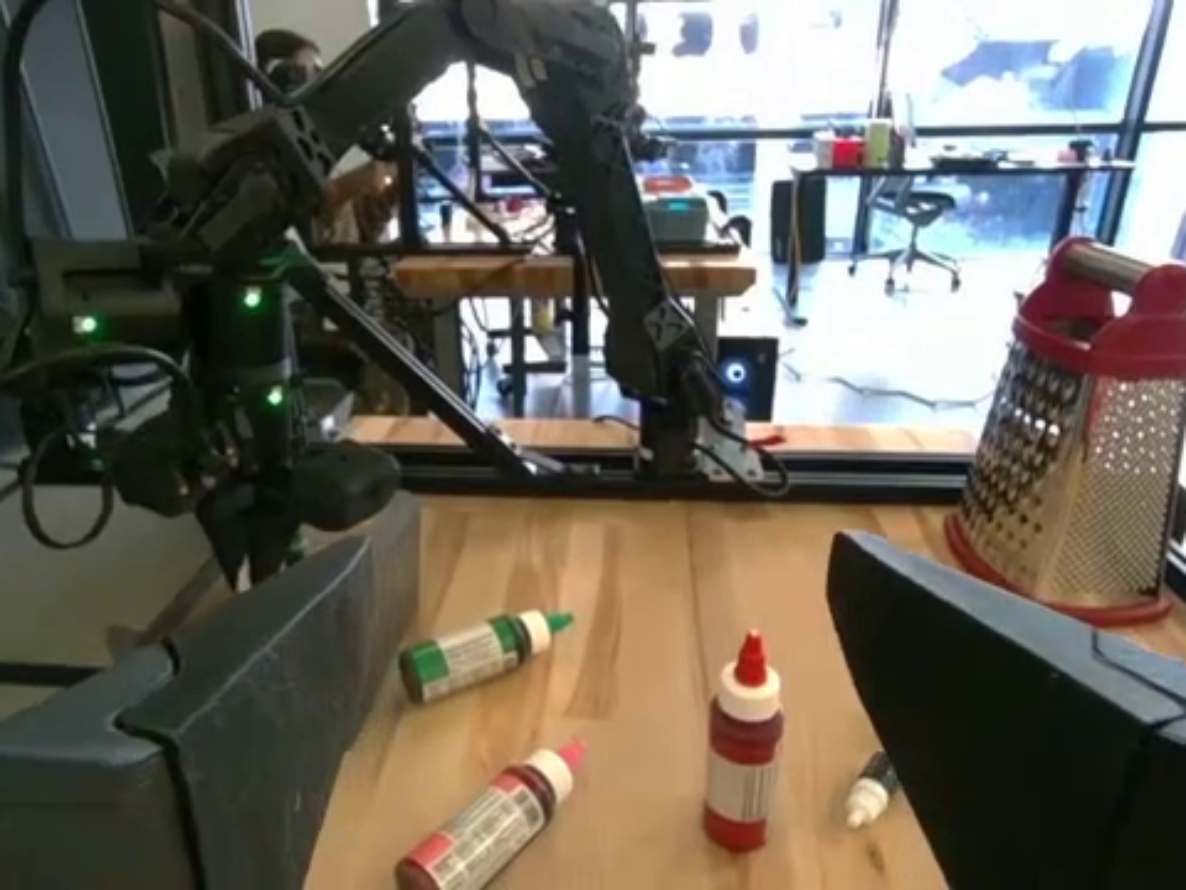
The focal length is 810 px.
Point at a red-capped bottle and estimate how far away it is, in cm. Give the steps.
Location: (747, 745)
Opposite edges: (706, 737), (780, 745)
Apparent size = √((780 − 706)² + (745 − 737)²) = 74 px
Physical size ≈ 3.4 cm
Depth = focal length × physical size / apparent size = 810 × 3.4 / 74 = 37.2 cm
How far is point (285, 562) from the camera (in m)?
0.51
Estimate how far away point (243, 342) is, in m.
0.44
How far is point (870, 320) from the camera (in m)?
3.91
